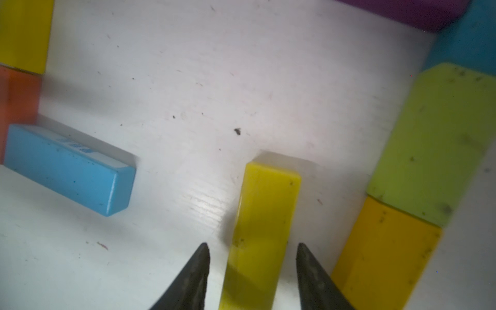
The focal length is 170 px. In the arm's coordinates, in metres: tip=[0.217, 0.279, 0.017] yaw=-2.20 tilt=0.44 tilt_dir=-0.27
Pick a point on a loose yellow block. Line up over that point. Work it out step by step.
Loose yellow block: pixel (265, 214)
Spot straight below the gripper: (250, 252)
Error right in the image ≈ 0.008 m
Error up in the image ≈ 0.021 m
Image right, in the arm's axes = (cos(yaw), sin(yaw)) = (cos(-2.20), sin(-2.20)) = (-0.589, -0.808)
Image up, in the arm's axes = (-sin(yaw), cos(yaw)) = (0.808, -0.589)
Move = error right × image right + error up × image up = 0.008 × (-0.589, -0.808) + 0.021 × (0.808, -0.589) = (0.012, -0.019) m
New position = tip + move = (0.217, 0.279) + (0.012, -0.019) = (0.229, 0.260) m
Length of the move = √(0.012² + (-0.019)²) = 0.022 m
Already lined up (within 0.02 m)? 0.022 ≥ 0.02, so no
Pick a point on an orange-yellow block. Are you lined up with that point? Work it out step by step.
Orange-yellow block: pixel (383, 255)
Spot straight below the gripper: (250, 252)
Error right in the image ≈ 0.066 m
Error up in the image ≈ 0.007 m
Image right, in the arm's axes = (cos(yaw), sin(yaw)) = (cos(-2.20), sin(-2.20)) = (-0.589, -0.808)
Image up, in the arm's axes = (-sin(yaw), cos(yaw)) = (0.808, -0.589)
Move = error right × image right + error up × image up = 0.066 × (-0.589, -0.808) + 0.007 × (0.808, -0.589) = (-0.033, -0.057) m
New position = tip + move = (0.217, 0.279) + (-0.033, -0.057) = (0.184, 0.222) m
Length of the move = √((-0.033)² + (-0.057)²) = 0.066 m
Lined up (within 0.02 m)? 0.066 ≥ 0.02, so no
